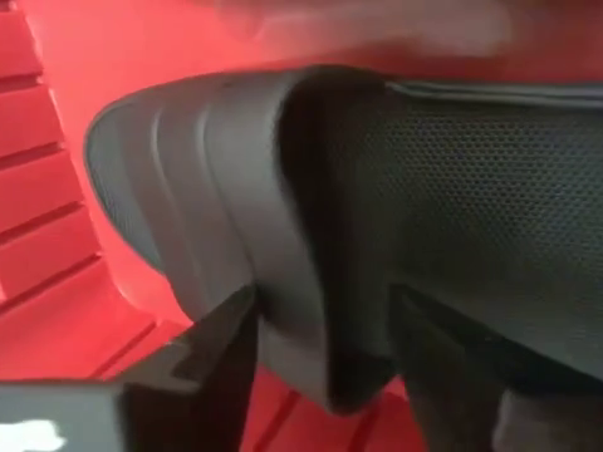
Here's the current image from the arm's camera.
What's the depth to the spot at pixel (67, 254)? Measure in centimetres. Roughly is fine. 20 centimetres
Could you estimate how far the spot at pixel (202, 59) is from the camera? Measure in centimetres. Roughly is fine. 14 centimetres
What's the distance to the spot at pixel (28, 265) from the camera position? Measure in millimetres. 183 millimetres
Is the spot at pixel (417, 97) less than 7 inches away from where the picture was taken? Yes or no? Yes
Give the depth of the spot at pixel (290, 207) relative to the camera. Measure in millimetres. 91 millimetres
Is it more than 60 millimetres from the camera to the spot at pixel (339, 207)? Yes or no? Yes
